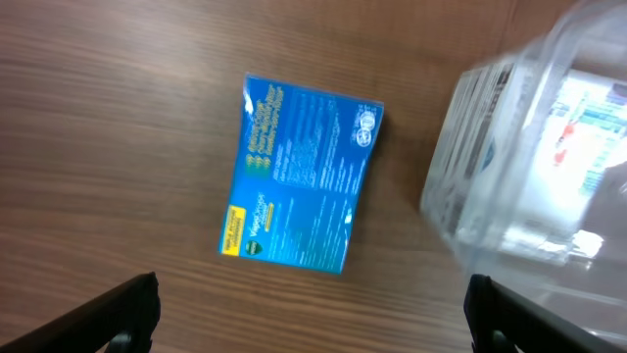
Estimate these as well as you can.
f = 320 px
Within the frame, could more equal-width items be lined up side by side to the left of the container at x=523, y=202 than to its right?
yes

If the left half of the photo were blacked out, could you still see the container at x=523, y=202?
yes

